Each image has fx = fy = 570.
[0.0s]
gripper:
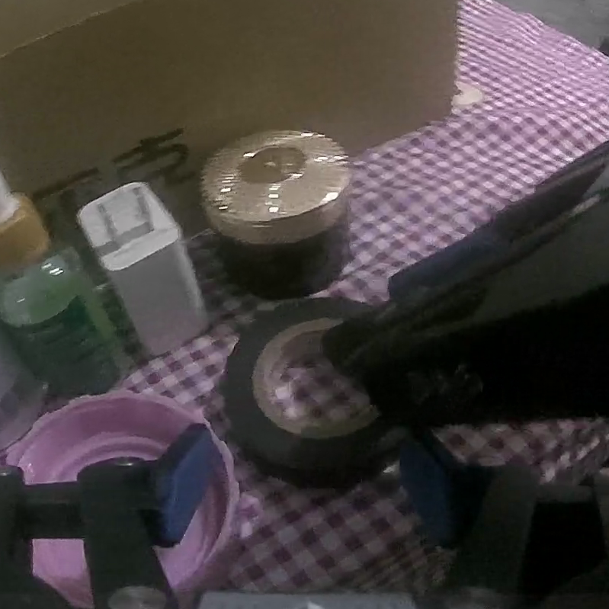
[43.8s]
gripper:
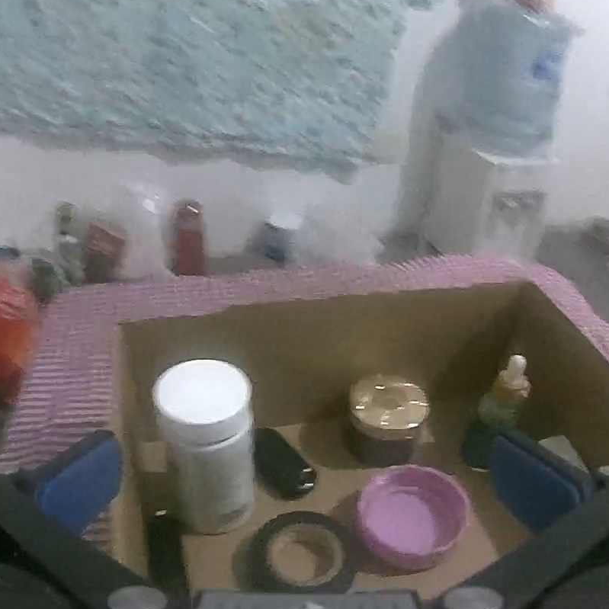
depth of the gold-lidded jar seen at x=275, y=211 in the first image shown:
0.19 metres
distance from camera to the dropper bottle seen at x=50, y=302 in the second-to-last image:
0.16 metres
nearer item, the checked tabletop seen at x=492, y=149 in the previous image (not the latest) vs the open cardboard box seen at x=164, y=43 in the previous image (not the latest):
the open cardboard box
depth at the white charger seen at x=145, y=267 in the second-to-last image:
0.18 metres
